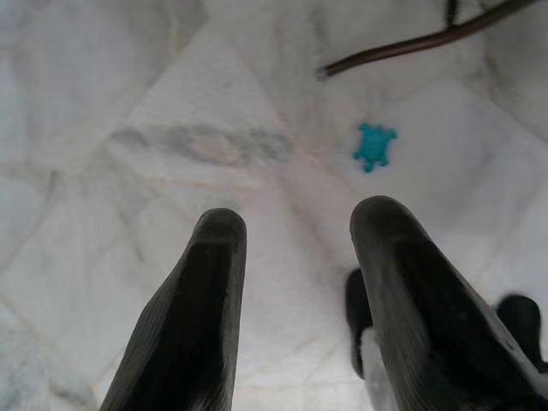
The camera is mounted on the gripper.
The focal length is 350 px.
(1) What's the camera's distance to the point at (x=292, y=396)? Round it.
Solution: 65 cm.
(2) Which one is more distant from the lens: the point at (x=397, y=220) or the point at (x=520, y=292)?
Solution: The point at (x=520, y=292).
(3) Checking: how far is the point at (x=241, y=164) from my camera right now? Round it.
Solution: 69 cm.
(4) From the camera's point of view, is the point at (x=225, y=98) or the point at (x=241, y=271) farther away?
Solution: The point at (x=225, y=98).
(5) How far is the point at (x=98, y=271) from where the picture was taken? Round it.
Solution: 71 cm.
